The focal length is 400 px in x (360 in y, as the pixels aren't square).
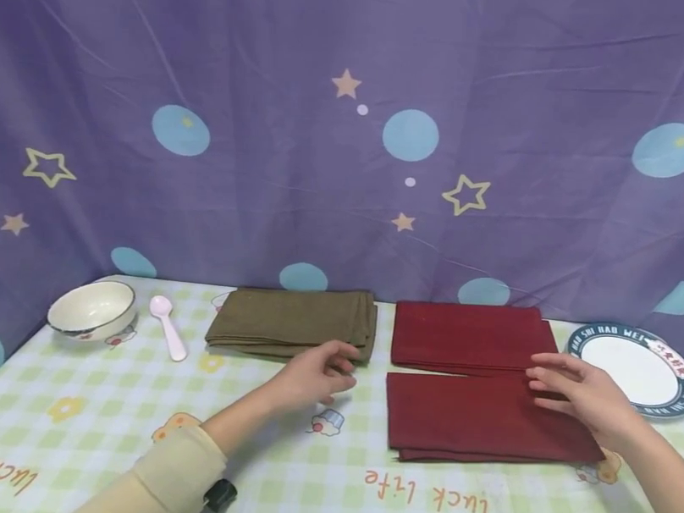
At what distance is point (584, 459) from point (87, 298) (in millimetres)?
736

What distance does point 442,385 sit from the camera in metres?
0.552

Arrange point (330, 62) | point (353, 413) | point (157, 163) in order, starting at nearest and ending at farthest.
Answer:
1. point (330, 62)
2. point (353, 413)
3. point (157, 163)

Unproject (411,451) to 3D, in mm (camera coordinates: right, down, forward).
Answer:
(85, 265, 482)

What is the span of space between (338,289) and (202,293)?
0.781 feet

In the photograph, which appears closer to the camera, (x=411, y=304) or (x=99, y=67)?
(x=99, y=67)

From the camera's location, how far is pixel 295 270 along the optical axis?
27.52 inches

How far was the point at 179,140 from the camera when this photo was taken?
21.78 inches

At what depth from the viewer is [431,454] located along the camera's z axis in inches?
18.81

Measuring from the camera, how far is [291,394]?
0.443 metres

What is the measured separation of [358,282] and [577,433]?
15.46 inches

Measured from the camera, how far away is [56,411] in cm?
54.1

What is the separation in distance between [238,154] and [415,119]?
243 mm

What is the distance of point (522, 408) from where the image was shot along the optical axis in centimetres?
51.5

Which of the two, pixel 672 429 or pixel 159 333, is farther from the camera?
pixel 159 333

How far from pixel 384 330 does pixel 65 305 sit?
48.0 centimetres

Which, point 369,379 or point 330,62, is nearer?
point 330,62

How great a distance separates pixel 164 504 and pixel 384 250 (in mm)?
442

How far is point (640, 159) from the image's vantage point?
1.618ft

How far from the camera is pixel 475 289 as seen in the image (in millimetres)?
661

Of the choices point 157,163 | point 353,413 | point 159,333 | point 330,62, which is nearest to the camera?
point 330,62

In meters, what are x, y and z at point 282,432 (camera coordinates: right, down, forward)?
(-0.074, 0.247, 0.512)

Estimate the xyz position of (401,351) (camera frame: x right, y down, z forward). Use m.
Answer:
(0.091, 0.161, 0.605)
